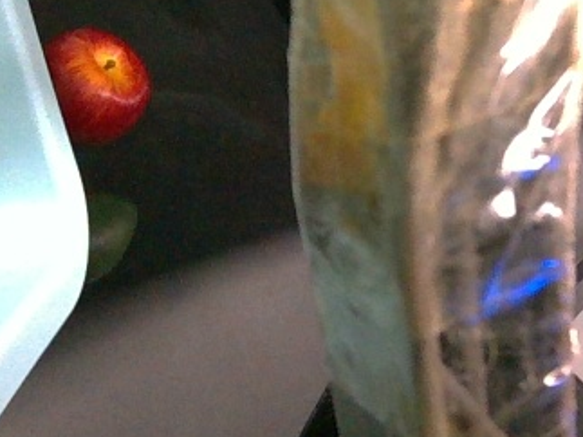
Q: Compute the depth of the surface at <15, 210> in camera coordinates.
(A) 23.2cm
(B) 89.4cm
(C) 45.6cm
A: A
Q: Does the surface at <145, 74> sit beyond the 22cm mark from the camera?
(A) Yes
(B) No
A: A
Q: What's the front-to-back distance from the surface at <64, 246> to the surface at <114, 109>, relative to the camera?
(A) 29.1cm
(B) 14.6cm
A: A
